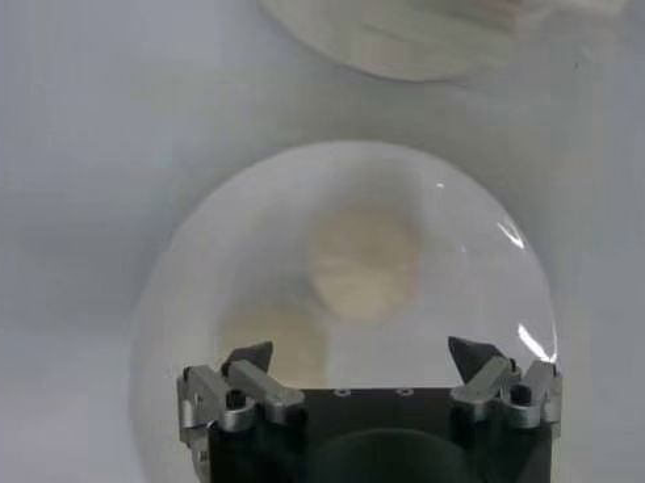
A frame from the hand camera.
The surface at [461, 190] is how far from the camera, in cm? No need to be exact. Estimated at 33 cm.
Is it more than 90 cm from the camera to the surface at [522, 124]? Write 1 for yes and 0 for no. 0
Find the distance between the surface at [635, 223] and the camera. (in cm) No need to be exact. It's about 37 cm away.
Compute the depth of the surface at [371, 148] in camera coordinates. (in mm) Looks like 309 mm.
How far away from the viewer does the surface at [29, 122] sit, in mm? Around 289 mm.
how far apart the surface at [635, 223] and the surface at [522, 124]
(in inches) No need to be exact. Looks like 6 in.
